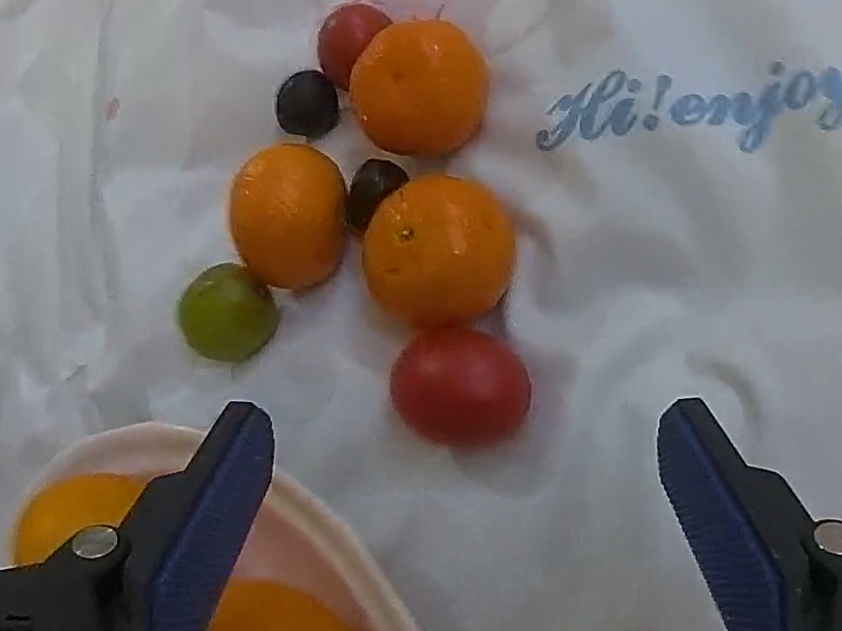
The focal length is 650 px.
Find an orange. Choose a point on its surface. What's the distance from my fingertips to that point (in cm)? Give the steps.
Where the fingertips would meet: pixel (472, 421), depth ≈ 12.9 cm
Orange: pixel (441, 242), depth ≈ 16.7 cm
Ahead = object depth - fingertip depth = 16.7 - 12.9 = 3.8 cm
Right of the fingertips ≈ -0.8 cm
Down from the fingertips ≈ -3.6 cm
Distance = sqrt(ahead^2 + right^2 + down^2) = sqrt(3.8^2 + (-0.8)^2 + (-3.6)^2) = 5.3 cm
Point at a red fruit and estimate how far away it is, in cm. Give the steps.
Location: (459, 385)
Edge pixels: (460, 328), (460, 445)
Size in pixels = 445 - 328 = 117 px
Physical size ≈ 3.1 cm
Distance from the camera = focal length * physical size / size in pixels = 650 * 3.1 / 117 = 17.2 cm
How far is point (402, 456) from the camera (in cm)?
17.7
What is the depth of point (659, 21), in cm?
18.4
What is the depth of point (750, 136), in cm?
16.5
